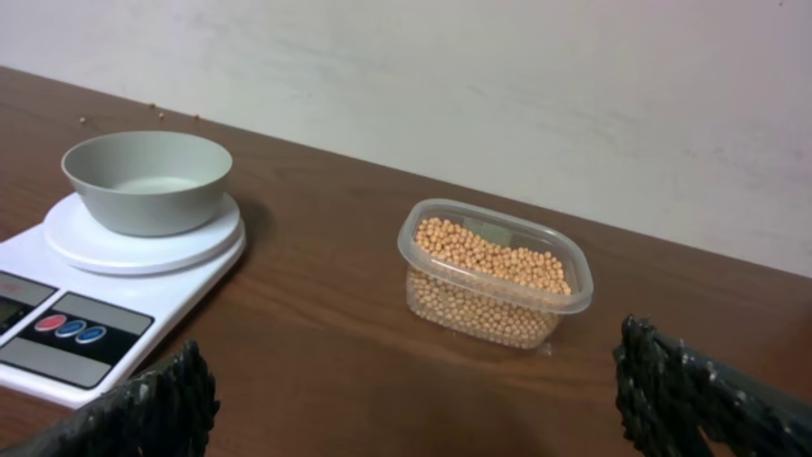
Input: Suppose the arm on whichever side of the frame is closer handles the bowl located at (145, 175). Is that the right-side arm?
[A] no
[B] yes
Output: [A]
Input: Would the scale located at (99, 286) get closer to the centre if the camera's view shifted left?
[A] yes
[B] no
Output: [A]
